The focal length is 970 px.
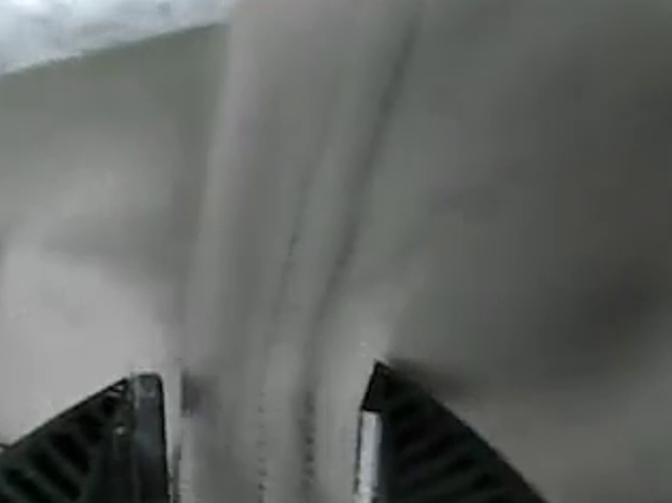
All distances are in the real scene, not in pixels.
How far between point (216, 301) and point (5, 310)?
0.03 meters

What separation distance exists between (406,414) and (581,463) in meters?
0.05

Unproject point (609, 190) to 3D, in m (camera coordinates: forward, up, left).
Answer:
(0.155, 0.009, -0.041)

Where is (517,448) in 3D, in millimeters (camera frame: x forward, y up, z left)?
(165, -32, -29)

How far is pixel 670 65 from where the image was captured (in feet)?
0.49

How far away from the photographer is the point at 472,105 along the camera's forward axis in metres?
0.15

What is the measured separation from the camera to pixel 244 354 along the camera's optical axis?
150mm

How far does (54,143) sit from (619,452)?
0.337ft

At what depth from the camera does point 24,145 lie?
0.14 metres

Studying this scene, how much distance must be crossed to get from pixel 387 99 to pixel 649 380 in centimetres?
6.2

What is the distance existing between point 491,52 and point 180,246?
0.177 ft

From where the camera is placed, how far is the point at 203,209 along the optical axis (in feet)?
0.48

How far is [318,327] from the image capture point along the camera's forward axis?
151 millimetres

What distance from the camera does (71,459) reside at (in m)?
0.11

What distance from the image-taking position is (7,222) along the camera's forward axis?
0.473 ft

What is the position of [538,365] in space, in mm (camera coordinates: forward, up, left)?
(161, -18, -32)

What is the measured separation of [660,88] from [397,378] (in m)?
0.06

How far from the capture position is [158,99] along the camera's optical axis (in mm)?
144
